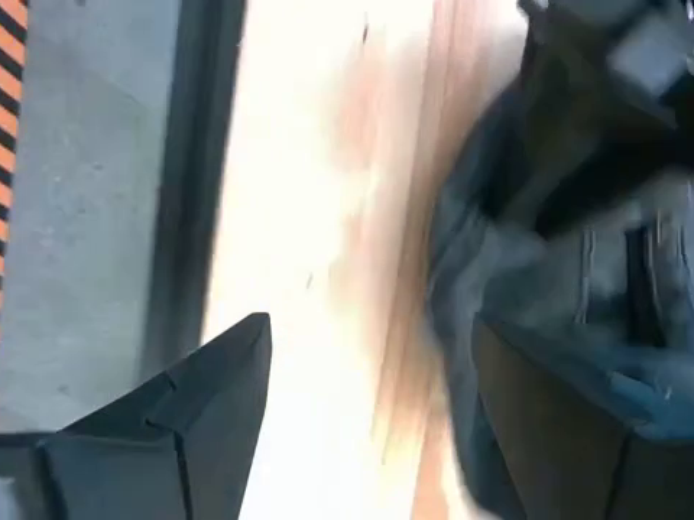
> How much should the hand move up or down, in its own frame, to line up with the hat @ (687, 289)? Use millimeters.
The gripper should go 31 millimeters down.
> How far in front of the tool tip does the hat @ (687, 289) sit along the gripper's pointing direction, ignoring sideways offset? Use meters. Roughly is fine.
Looks like 0.10 meters.
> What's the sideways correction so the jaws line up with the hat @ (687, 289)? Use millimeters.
Approximately 148 millimeters right.
